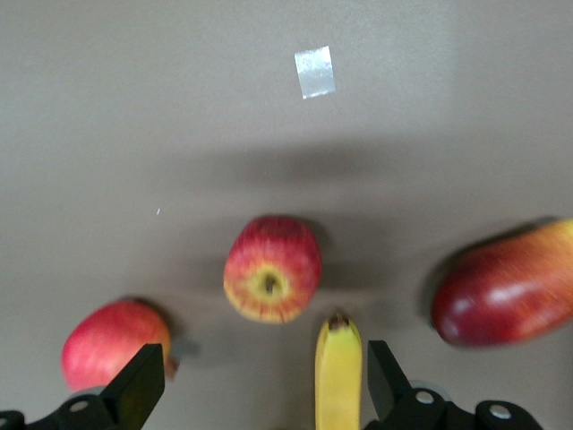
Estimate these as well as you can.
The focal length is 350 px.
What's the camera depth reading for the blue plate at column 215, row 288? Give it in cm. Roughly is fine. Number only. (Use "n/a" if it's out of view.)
n/a
Depth reading at the spot at column 243, row 288? Give it in cm. Roughly is fine. Number only.
23
If you measured straight from the spot at column 508, row 104 to the pinkish-red round fruit at column 111, row 345 with a ruler, what would you get? Give it in cm. Roughly is fine. Number only. (Use "n/a" if it's out of view.)
33
Based on this photo, what's the distance between the spot at column 403, row 245 and the spot at column 224, row 23? Give it in cm. Roughly is fine. Number only.
21
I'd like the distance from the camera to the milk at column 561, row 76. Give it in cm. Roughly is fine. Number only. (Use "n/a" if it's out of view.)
n/a
